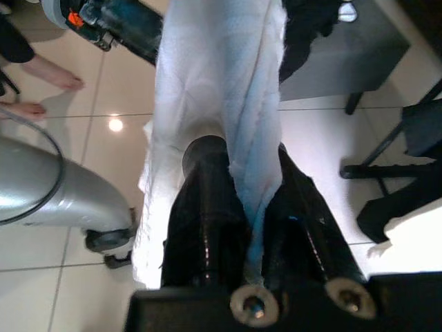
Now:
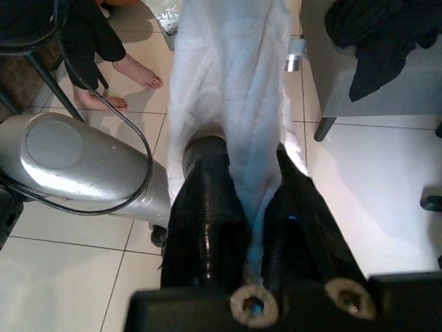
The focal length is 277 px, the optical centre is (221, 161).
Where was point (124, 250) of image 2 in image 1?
[62, 265]
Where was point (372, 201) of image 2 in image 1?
hidden
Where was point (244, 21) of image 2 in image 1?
moved
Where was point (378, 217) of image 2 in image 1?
hidden
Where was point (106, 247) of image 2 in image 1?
[40, 266]
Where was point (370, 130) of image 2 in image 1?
[292, 113]
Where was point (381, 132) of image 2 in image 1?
[301, 114]
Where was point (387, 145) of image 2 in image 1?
[308, 126]
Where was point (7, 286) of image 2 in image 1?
out of view
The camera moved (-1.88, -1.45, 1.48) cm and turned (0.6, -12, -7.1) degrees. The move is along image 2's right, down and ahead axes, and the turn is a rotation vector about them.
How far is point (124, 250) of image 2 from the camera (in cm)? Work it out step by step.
Match in image 1: (62, 265)
Lens distortion: small
Without the rotation = (62, 265) rotated by (-0.6, 12, 7.1) degrees = (121, 243)
Disparity in y = 243 - 250 = -7 px, too small to triangulate
Depth by eye ≈ 86.9 cm
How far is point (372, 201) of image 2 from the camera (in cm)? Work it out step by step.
Match in image 1: hidden, so can't triangulate
Depth by eye ≈ 87.8 cm
